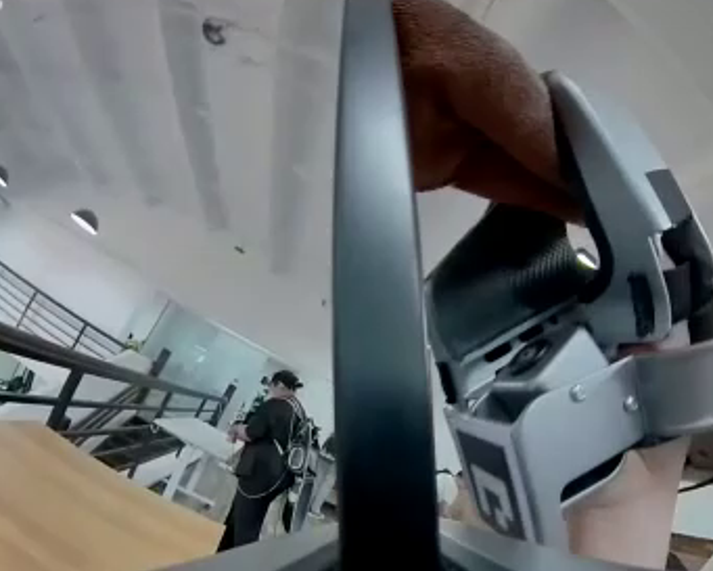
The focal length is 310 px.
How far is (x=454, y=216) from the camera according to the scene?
307.6cm

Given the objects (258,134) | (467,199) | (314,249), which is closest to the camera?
(467,199)

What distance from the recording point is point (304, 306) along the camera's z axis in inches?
252.27

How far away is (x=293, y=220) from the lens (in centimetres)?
478.5

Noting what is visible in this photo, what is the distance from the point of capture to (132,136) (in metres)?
4.442

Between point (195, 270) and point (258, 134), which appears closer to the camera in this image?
point (258, 134)

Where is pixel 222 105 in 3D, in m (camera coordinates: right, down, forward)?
(-1.545, -2.124, 3.515)

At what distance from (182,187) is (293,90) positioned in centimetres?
311.2

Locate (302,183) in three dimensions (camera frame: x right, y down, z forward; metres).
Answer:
(-0.685, -1.299, 4.067)

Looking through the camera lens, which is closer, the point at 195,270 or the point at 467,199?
the point at 467,199

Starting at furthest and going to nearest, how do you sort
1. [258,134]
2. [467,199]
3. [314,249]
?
1. [314,249]
2. [258,134]
3. [467,199]

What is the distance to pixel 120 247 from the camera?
19.023ft

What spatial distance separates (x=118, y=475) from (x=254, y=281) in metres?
5.578

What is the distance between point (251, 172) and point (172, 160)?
1.544 metres

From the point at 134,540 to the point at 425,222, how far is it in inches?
131.42

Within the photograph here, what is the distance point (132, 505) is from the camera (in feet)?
2.311

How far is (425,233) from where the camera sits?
3.458 metres

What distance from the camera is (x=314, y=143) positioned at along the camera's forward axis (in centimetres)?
346.9

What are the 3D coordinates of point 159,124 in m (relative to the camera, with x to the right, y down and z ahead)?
(-2.730, -2.349, 4.097)

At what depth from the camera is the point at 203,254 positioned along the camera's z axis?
6046mm

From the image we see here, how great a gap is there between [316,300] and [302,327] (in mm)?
631

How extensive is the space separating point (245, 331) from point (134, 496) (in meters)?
5.733

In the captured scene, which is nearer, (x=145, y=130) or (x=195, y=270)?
(x=145, y=130)
